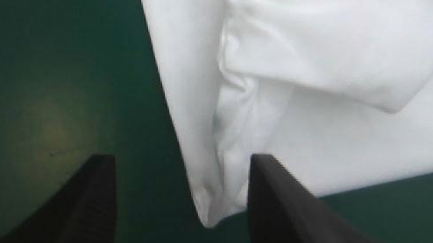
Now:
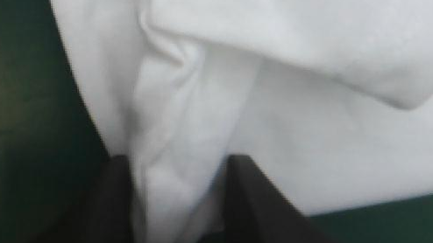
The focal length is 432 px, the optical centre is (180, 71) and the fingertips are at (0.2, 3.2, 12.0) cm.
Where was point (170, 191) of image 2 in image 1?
[239, 167]
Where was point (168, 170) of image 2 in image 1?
[238, 153]
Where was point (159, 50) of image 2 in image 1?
[231, 82]
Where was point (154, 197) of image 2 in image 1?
[229, 170]
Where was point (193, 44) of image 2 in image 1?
[251, 78]
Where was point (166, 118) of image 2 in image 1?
[236, 121]
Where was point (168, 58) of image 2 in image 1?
[236, 87]
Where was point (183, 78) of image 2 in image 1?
[246, 98]
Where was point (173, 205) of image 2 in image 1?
[240, 176]
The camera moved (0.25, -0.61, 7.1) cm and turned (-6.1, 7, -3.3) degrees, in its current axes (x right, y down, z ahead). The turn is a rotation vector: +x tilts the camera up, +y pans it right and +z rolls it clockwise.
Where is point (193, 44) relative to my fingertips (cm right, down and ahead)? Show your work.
Same point in image 1: (251, 78)
Lens distortion: small
Without the rotation = (251, 78) rotated by (6.1, -7, 3.3) degrees = (199, 35)
Parallax in y = 35 − 44 = -9 px, too small to triangulate
Depth by eye ≈ 10.3 cm
Right of the camera = (x − centre x) × depth / focal length = (193 − 180) × 10.3 / 432 = 0.3 cm
Down from the camera = (y − centre y) × depth / focal length = (44 − 71) × 10.3 / 432 = -0.6 cm
Offset = (right, down, depth) − fingertips = (0.3, -0.6, 10.3) − (0.2, 3.2, 12.0) = (0.1, -3.8, -1.7) cm
Between the fingers? no
